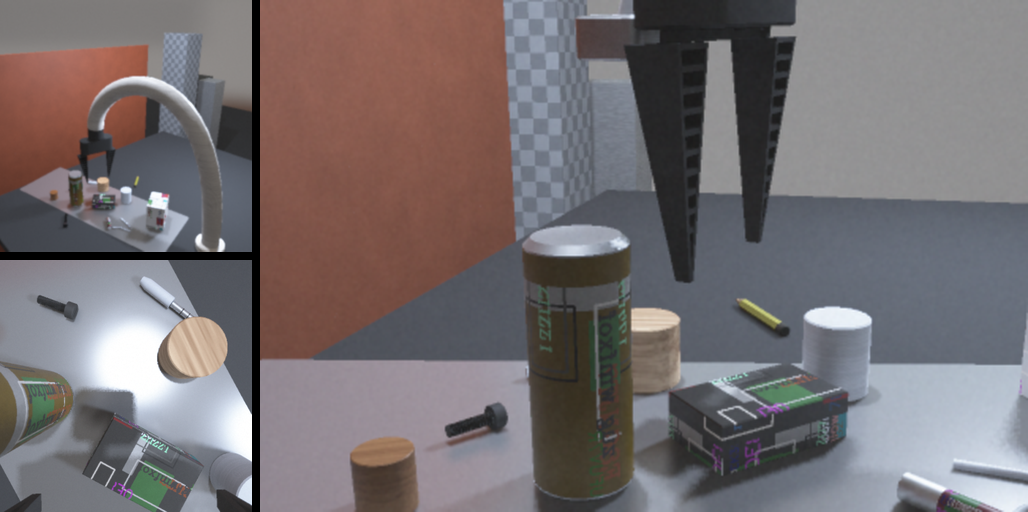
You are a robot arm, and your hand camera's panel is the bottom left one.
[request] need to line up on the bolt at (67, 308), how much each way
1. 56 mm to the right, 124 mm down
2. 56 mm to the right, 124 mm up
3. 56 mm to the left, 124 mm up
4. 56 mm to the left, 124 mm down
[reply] 3
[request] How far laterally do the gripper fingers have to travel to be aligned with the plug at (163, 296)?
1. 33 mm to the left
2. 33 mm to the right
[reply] 2
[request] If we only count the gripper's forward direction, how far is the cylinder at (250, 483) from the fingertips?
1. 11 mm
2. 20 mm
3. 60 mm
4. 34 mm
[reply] 3
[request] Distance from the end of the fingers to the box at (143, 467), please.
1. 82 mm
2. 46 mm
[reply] 1
